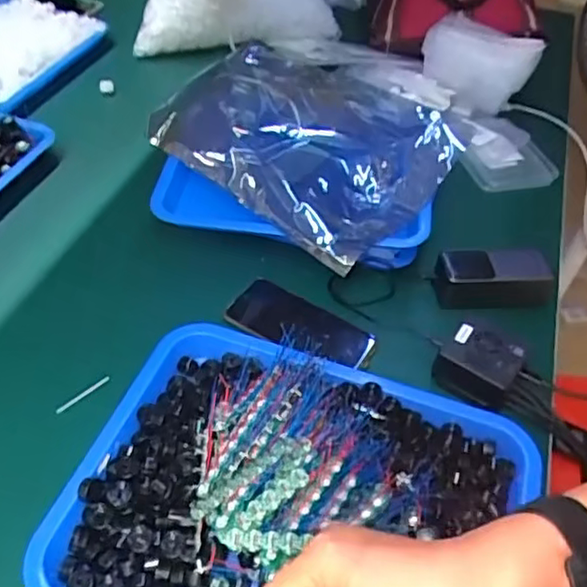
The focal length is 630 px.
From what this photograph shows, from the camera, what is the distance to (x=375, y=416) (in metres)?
0.619

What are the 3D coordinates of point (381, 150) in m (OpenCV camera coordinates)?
(0.106, -0.173, 0.757)

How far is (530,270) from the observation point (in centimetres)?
72.5

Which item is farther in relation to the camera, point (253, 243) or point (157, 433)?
point (253, 243)

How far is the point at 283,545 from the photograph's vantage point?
1.595ft

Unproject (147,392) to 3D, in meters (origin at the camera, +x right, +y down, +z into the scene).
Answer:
(-0.142, 0.097, 0.616)

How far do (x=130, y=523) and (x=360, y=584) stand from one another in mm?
285

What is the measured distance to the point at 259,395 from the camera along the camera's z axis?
0.561 m

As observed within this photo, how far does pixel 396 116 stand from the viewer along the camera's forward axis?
0.764 metres

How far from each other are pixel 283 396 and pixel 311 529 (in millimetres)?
113

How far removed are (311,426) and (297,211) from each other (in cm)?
26.3

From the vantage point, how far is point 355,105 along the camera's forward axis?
2.587ft

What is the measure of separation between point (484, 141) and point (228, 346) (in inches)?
20.60

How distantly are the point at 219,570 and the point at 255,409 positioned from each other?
0.132 meters

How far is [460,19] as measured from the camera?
92.2 cm

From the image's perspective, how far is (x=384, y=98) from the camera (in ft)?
2.563

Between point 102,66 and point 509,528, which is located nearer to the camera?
point 509,528

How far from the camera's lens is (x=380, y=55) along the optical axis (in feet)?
3.117

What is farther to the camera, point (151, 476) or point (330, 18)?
point (330, 18)

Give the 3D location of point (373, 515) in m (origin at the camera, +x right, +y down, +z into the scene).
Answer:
(0.065, 0.180, 0.516)

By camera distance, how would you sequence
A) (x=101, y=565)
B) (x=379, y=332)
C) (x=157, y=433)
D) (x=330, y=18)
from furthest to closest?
(x=330, y=18), (x=379, y=332), (x=157, y=433), (x=101, y=565)

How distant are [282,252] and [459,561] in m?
0.514

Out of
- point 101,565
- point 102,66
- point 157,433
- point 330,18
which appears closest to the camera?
point 101,565
